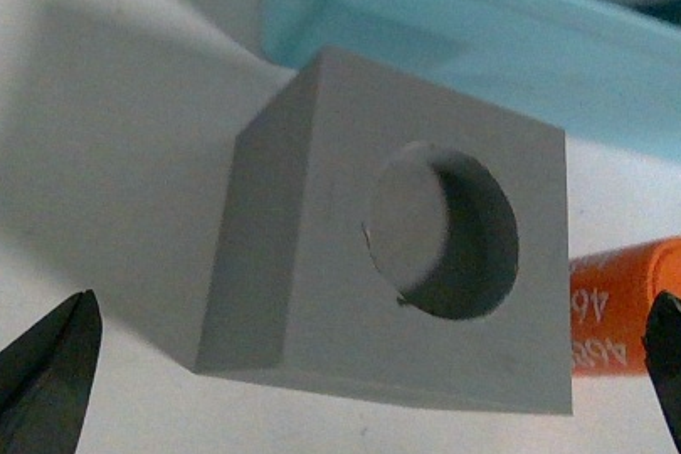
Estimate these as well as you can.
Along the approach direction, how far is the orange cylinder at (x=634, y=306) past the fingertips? Around 3.5 in forward.
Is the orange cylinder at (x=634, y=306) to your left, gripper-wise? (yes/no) No.
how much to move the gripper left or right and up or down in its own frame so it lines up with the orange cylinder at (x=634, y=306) The gripper should go 4.0 in right and 3.3 in down.
